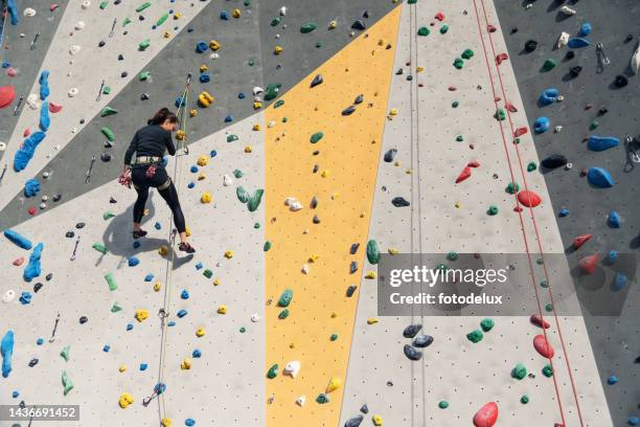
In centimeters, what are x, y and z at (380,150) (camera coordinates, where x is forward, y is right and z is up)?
(648, 53, 56)

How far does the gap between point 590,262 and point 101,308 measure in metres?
3.98

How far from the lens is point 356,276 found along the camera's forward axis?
595cm

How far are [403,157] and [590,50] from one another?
189 cm

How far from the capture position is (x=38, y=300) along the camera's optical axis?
6262 millimetres

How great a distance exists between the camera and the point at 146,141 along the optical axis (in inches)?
232

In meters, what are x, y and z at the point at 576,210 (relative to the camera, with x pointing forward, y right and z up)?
(5.89, 2.07, 0.02)

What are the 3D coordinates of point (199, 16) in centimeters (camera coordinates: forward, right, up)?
(743, -123, 201)

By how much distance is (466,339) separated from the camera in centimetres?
557

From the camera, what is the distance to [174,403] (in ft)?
18.7

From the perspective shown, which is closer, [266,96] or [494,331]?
[494,331]

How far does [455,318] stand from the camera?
223 inches

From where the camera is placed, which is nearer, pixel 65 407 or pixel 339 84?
pixel 65 407

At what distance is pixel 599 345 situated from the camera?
17.7 feet

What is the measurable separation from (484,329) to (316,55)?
313 cm

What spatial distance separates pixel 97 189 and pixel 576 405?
14.7ft

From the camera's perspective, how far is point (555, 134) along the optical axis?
6.22 meters

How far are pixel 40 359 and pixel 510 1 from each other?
5.32m

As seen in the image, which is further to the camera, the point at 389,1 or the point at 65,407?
the point at 389,1

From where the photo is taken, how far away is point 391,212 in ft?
20.2

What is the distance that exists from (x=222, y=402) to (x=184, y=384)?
1.12 ft
